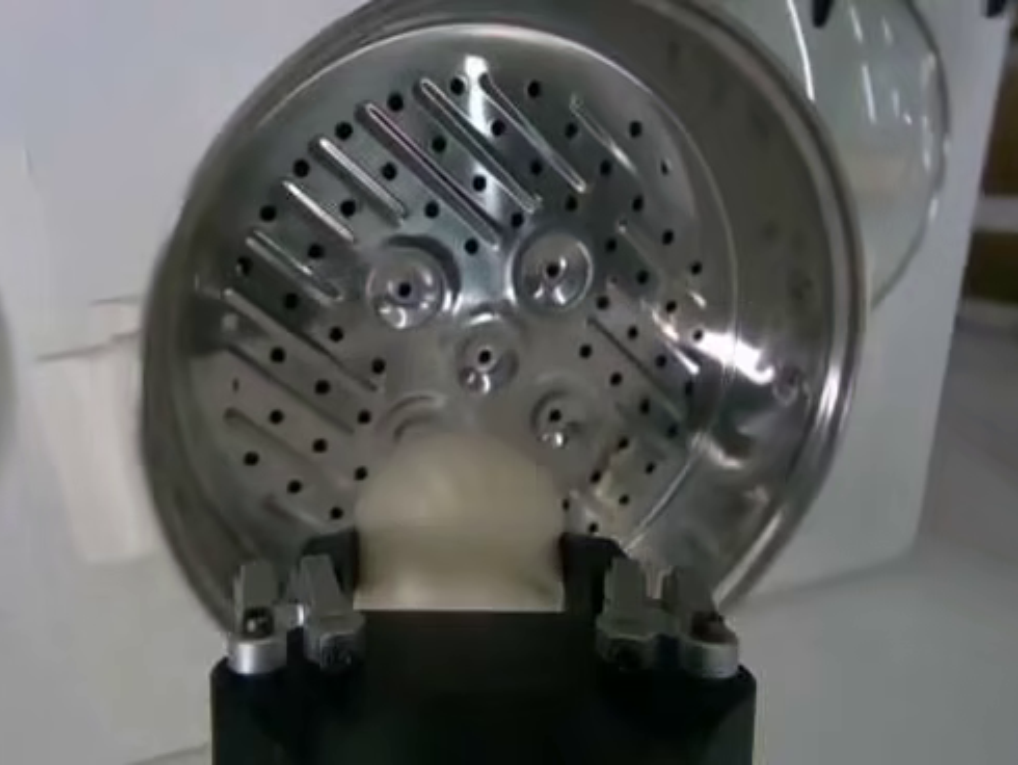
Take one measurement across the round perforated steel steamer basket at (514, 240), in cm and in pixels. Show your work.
True size ≈ 29.1 cm
Edge pixels: (148, 316), (863, 286)
Size in pixels = √((863 - 148)² + (316 - 286)²) = 716 px
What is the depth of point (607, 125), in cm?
30.9
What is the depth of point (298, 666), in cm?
14.5
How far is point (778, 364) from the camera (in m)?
0.333
